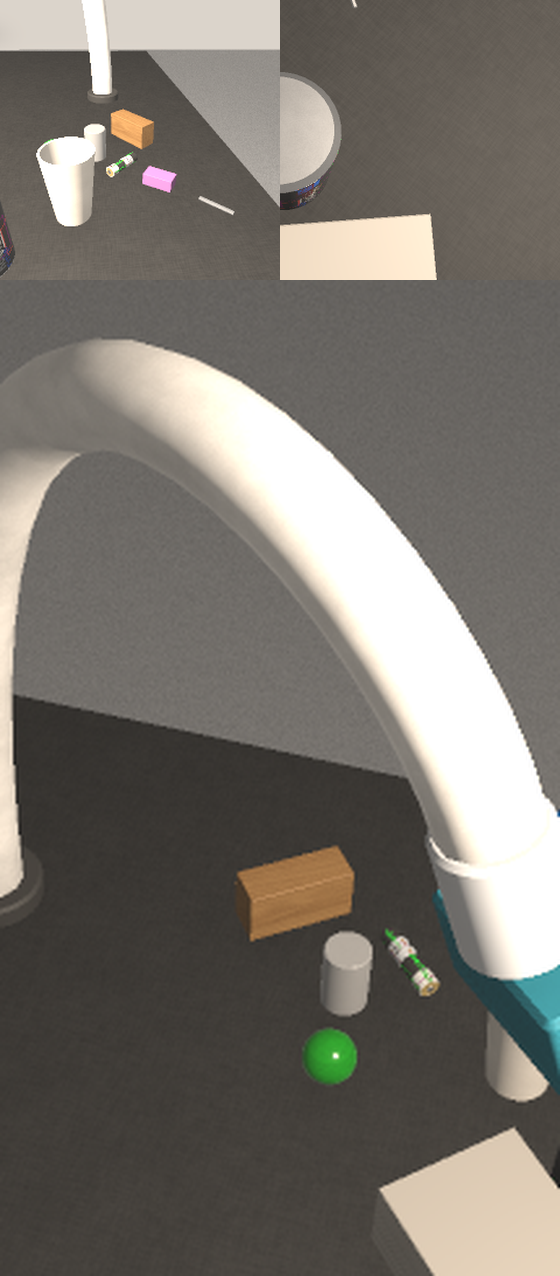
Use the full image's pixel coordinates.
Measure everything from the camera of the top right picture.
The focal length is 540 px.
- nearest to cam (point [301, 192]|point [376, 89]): point [301, 192]
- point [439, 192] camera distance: 42 centimetres
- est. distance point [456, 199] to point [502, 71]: 12 centimetres
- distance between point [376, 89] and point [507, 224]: 15 centimetres
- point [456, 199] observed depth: 42 centimetres
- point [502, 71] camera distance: 45 centimetres
